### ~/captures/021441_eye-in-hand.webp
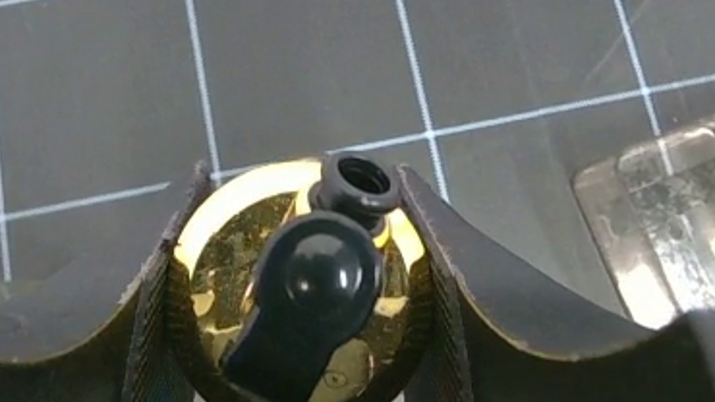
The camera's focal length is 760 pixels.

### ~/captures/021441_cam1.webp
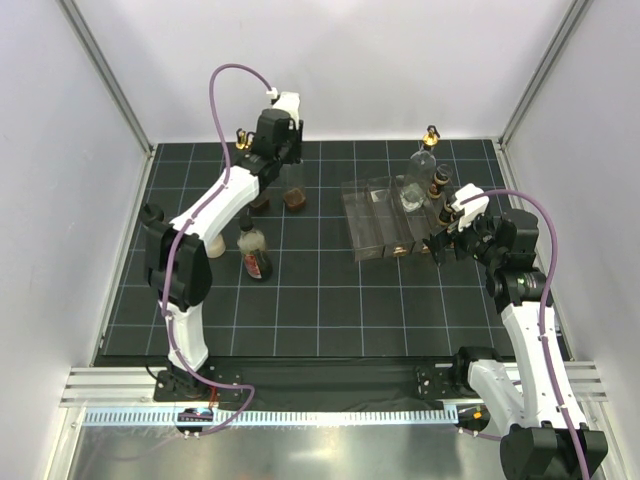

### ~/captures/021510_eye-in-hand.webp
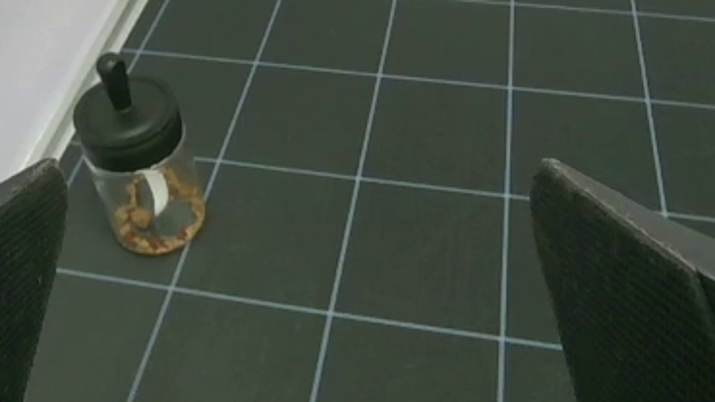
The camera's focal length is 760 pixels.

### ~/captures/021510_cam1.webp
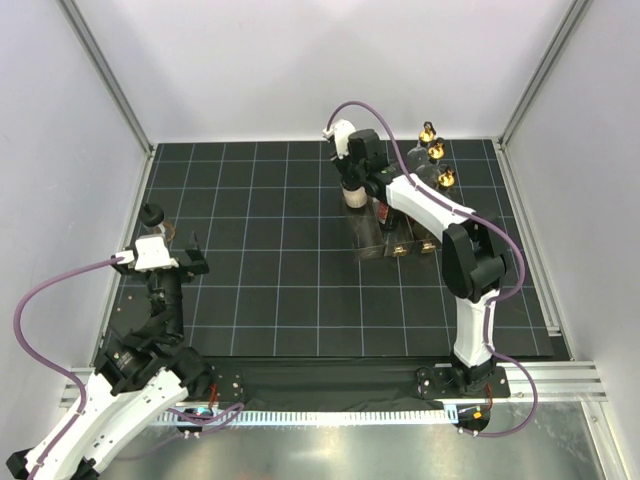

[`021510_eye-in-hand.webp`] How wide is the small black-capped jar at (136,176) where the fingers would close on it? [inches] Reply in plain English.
A grasp on the small black-capped jar at (136,176) requires a jaw opening of about 2.4 inches.
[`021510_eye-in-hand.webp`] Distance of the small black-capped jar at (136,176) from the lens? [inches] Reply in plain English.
Along the camera's viewing axis, the small black-capped jar at (136,176) is 17.8 inches out.
